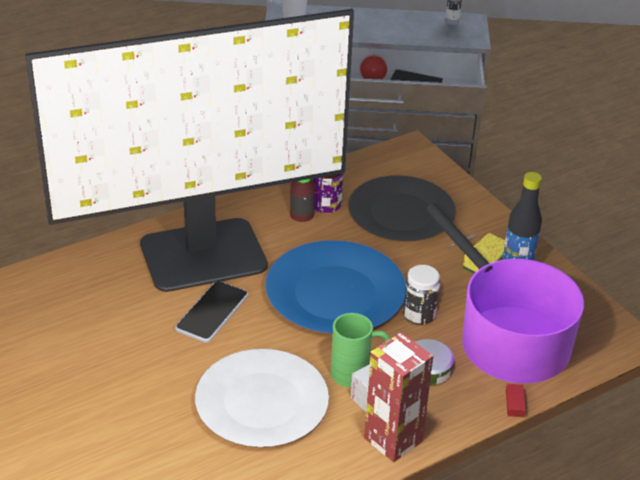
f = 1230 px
Between the spot at 398,218 and the box at 397,396, the one closer to the camera is the box at 397,396.
Between the block at 515,400 and the bottle at 302,200, the more distant from the lens is the bottle.
The camera's distance to the spot at 557,216 comes out to 3.8 m.
